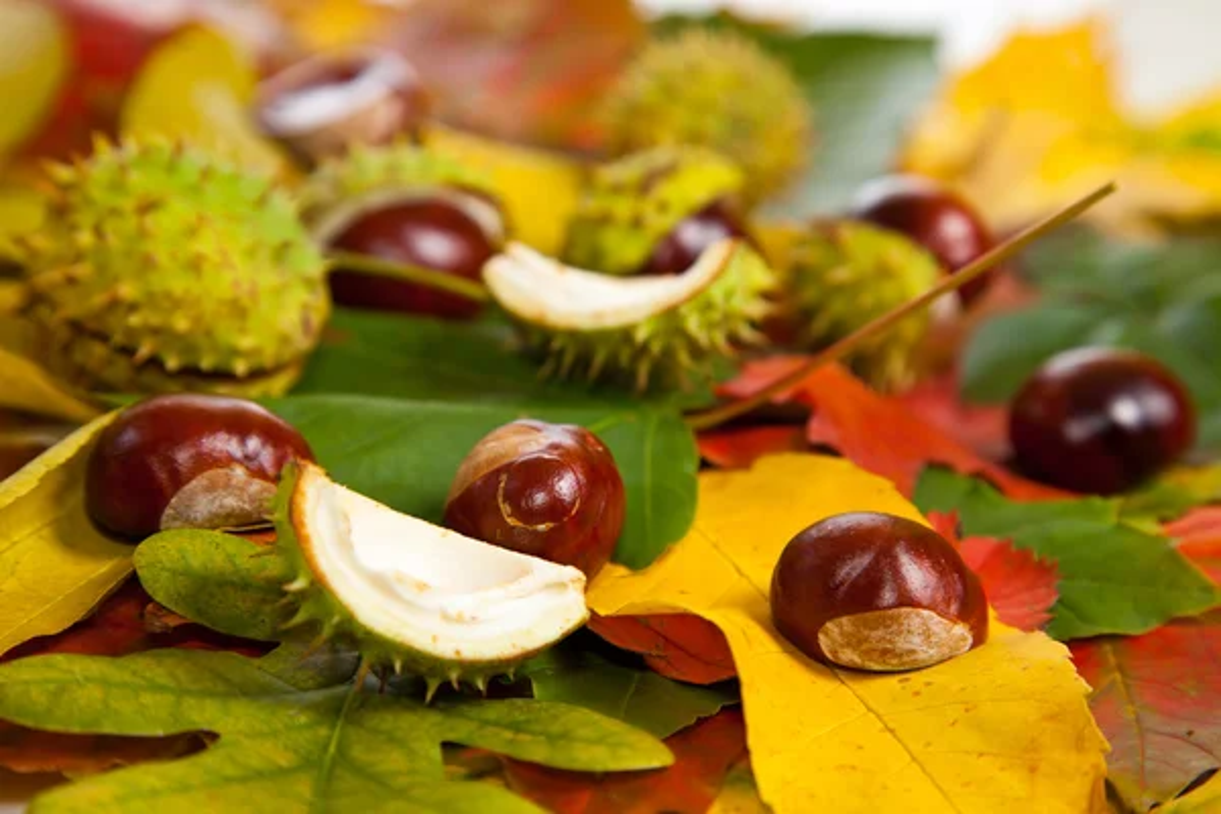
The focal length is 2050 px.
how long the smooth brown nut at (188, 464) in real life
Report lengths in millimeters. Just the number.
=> 32
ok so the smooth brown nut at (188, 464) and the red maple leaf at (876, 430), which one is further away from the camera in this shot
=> red maple leaf
